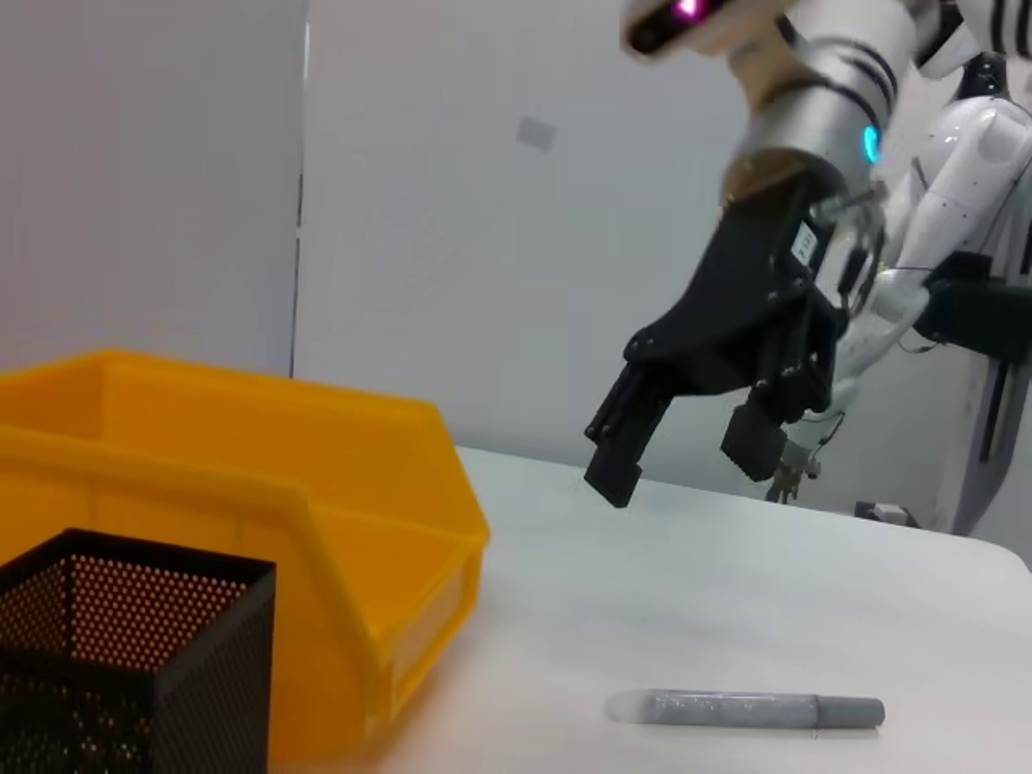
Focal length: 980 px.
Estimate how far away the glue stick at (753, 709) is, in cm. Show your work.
Physical size ≈ 12.8 cm
Opposite edges: (605, 705), (884, 714)
Size in the image = √((884 − 605)² + (714 − 705)²) = 279 px
Distance = focal length × physical size ÷ size in the image = 980 × 12.8 ÷ 279 = 45.0 cm
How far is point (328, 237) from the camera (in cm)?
85.3
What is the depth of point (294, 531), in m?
0.350
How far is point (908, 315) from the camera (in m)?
1.784
